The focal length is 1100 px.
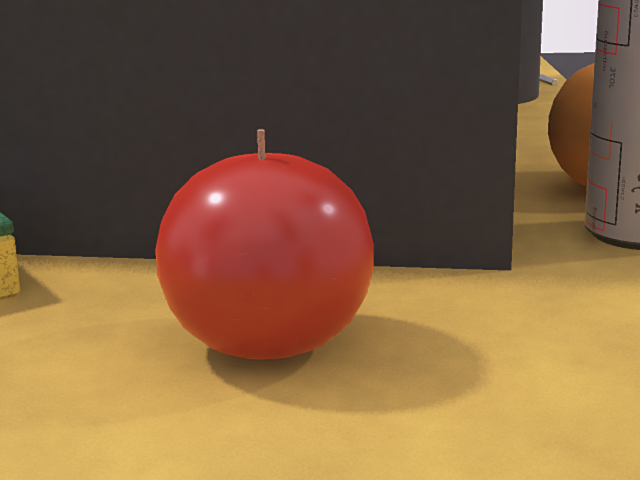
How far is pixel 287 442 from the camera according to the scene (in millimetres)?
343

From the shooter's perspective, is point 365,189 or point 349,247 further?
point 365,189

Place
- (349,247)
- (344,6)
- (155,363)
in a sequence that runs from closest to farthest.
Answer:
1. (349,247)
2. (155,363)
3. (344,6)

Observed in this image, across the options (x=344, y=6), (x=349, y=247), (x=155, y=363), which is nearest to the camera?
(x=349, y=247)

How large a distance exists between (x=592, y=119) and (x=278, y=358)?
208 mm

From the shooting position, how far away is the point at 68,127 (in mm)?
492

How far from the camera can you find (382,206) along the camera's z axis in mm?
483

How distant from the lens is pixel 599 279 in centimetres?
47.2

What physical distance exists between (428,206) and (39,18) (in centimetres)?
18.8

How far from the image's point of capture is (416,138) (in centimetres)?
47.1

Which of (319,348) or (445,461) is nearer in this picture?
(445,461)

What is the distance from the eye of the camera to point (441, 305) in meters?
0.447

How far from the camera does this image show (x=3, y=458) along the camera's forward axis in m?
0.337

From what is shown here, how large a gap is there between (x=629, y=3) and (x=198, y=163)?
20.0cm

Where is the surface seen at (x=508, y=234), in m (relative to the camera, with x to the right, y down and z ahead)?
(0.082, -0.002, 0.479)

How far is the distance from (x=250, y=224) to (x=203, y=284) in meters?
0.026

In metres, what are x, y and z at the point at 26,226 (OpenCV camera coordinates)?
(-0.136, -0.006, 0.511)

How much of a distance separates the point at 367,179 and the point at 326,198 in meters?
0.107

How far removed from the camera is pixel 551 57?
509.4 cm

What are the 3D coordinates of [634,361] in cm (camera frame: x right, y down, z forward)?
(11.3, 4.4, 39.4)

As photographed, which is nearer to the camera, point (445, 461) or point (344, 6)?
point (445, 461)

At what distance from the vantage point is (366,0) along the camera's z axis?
45.5 cm

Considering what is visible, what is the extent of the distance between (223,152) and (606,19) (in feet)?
0.588
